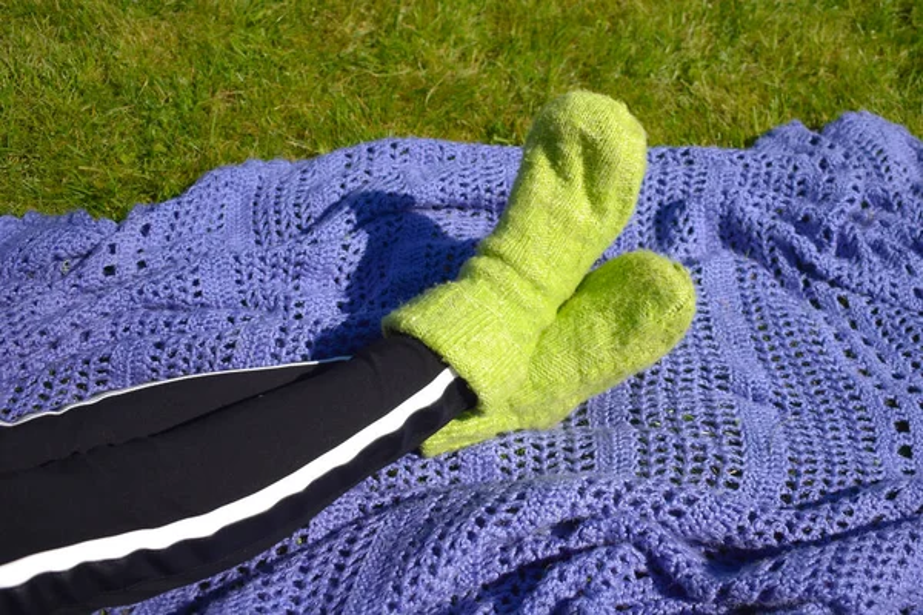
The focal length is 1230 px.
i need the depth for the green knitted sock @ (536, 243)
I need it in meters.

It's roughly 1.105 m from the lens.

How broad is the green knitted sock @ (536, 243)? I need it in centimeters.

Maybe 8.9 cm.

